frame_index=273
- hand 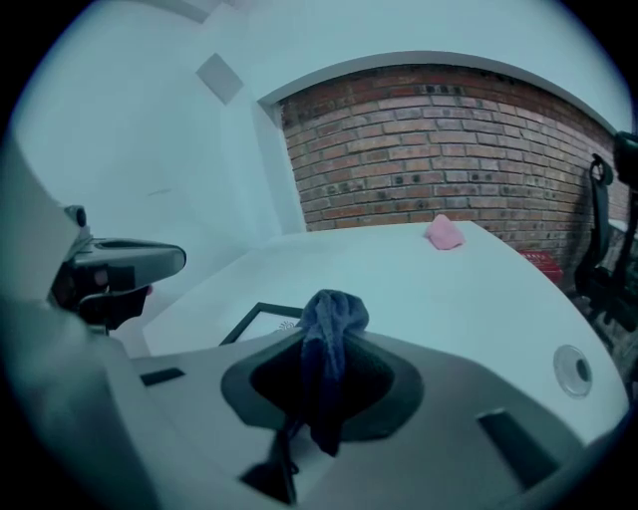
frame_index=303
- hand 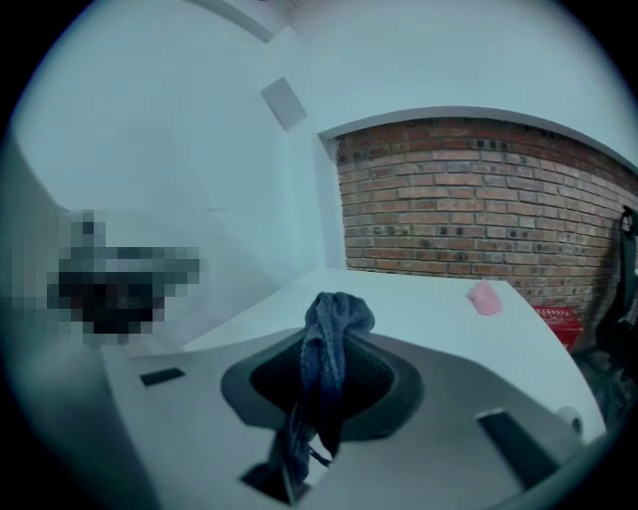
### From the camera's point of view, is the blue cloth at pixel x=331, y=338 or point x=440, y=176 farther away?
point x=440, y=176

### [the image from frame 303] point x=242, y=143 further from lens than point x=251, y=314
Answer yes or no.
yes

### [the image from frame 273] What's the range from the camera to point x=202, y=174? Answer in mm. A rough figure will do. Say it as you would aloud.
four hundred thirty-nine millimetres

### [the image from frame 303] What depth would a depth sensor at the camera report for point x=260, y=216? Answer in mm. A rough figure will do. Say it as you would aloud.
five hundred fifty-four millimetres

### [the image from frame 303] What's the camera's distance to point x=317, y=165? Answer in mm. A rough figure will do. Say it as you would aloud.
six hundred thirty-five millimetres

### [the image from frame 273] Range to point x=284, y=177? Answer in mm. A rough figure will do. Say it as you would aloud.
six hundred ninety-three millimetres

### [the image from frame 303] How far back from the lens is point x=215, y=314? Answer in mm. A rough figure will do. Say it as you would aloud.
four hundred three millimetres

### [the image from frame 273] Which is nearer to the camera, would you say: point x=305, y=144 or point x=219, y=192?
point x=219, y=192

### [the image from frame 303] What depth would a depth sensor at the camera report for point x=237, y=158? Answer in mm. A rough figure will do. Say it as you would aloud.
four hundred forty-seven millimetres

